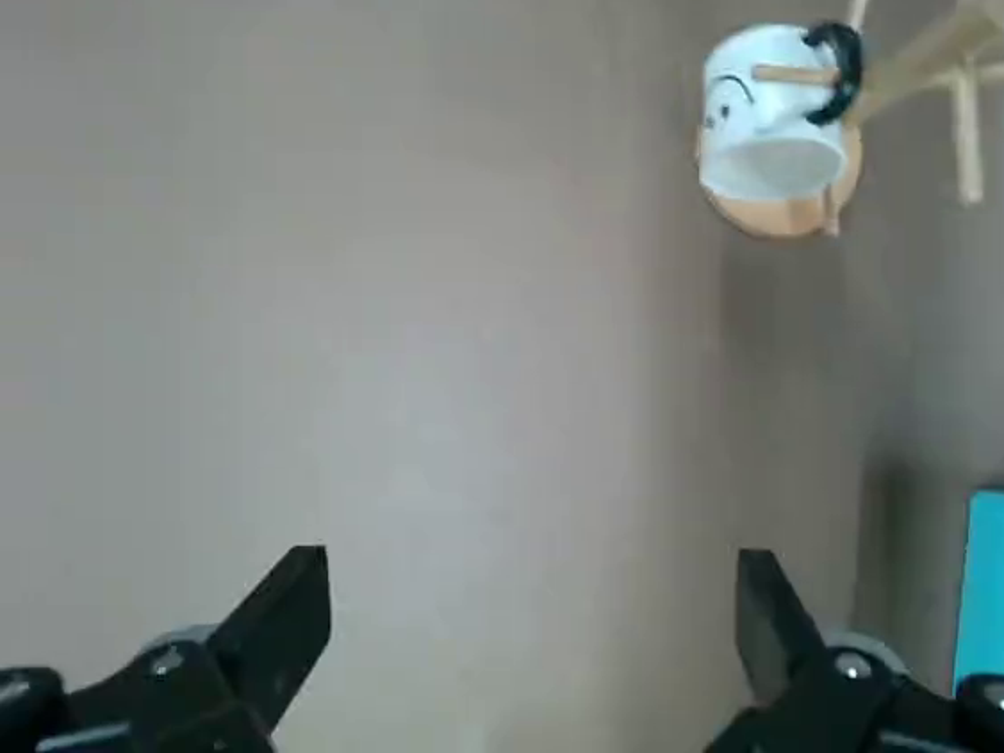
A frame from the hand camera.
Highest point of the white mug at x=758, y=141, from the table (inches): 8.3
